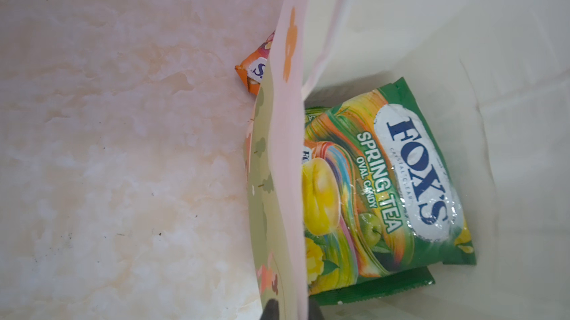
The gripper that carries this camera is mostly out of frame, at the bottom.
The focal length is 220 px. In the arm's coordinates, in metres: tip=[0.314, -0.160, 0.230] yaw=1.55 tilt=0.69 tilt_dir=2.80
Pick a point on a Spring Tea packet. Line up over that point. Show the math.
Spring Tea packet: at (386, 223)
Spot straight below the gripper: (292, 310)
Offset right in the image ~ 0.074 m
Offset up in the image ~ 0.034 m
Image right, in the arm's axes = (cos(yaw), sin(yaw)) = (cos(1.55), sin(1.55)) = (0.021, 1.000)
Image up, in the arm's axes = (-sin(yaw), cos(yaw)) = (-1.000, 0.021)
Move = offset right * image right + offset up * image up = 0.074 * (0.021, 1.000) + 0.034 * (-1.000, 0.021) = (-0.032, 0.075) m
Goal = tip + move = (0.314, -0.160) + (-0.032, 0.075) = (0.282, -0.085) m
Distance to move = sqrt((-0.032)**2 + 0.075**2) = 0.082 m
Lined up already (within 0.02 m)? 0.082 >= 0.02, so no
